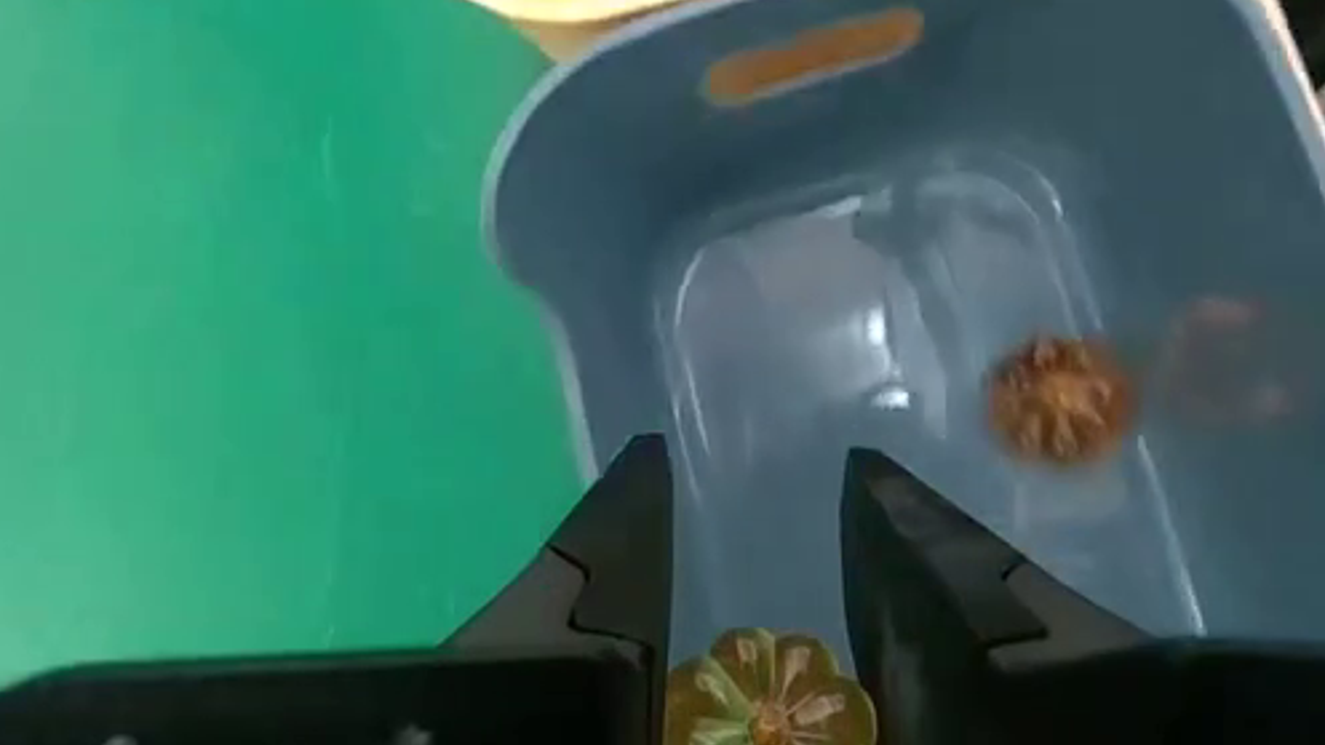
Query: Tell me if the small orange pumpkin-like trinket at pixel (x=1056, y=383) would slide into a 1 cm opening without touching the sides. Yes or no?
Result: No.
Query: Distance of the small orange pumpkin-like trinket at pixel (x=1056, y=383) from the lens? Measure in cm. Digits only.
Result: 16.0
